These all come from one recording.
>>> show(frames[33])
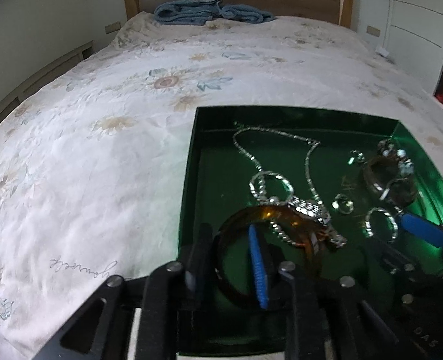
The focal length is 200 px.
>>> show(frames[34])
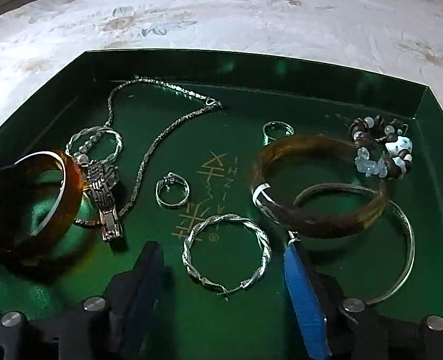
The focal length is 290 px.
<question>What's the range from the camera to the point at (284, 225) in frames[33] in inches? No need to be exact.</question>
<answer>6 inches</answer>
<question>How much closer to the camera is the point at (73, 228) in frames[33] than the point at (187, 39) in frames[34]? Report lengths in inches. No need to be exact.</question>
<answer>6 inches</answer>
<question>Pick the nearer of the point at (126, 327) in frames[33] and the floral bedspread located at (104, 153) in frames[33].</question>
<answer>the point at (126, 327) in frames[33]</answer>
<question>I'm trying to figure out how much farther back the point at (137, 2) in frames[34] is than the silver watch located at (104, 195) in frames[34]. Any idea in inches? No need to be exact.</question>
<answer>14 inches</answer>
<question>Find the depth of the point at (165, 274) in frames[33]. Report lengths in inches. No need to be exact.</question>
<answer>3 inches</answer>
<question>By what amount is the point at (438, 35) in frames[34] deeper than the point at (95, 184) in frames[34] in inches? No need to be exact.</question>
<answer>8 inches</answer>
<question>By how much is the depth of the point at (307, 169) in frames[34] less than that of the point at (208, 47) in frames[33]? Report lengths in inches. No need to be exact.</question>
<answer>16 inches</answer>
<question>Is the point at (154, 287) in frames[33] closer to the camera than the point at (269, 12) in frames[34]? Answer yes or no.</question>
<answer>yes</answer>
